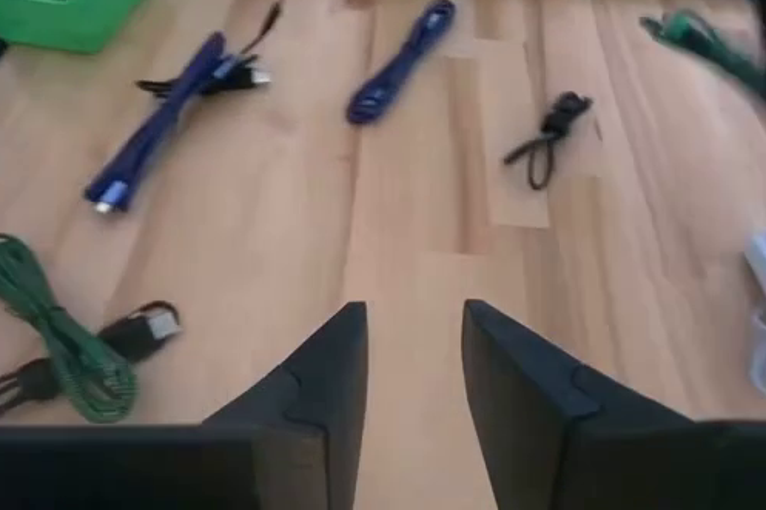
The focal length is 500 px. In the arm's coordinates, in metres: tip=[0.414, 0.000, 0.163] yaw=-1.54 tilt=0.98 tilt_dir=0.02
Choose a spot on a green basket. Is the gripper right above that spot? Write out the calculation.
Green basket: pixel (30, 2)
Spot straight below the gripper: (385, 475)
Gap right in the image: about -0.272 m
Gap up in the image: about 0.319 m
Image right, in the arm's axes = (cos(yaw), sin(yaw)) = (cos(-1.54), sin(-1.54)) = (0.031, -1.000)
Image up, in the arm's axes = (-sin(yaw), cos(yaw)) = (1.000, 0.031)
Move = gap right * image right + gap up * image up = -0.272 * (0.031, -1.000) + 0.319 * (1.000, 0.031) = (0.311, 0.282) m
Target = tip + move = (0.414, 0.000) + (0.311, 0.282) = (0.725, 0.282) m
Length of the move = sqrt(0.311^2 + 0.282^2) = 0.420 m
Lined up (within 0.02 m)? 0.420 >= 0.02, so no
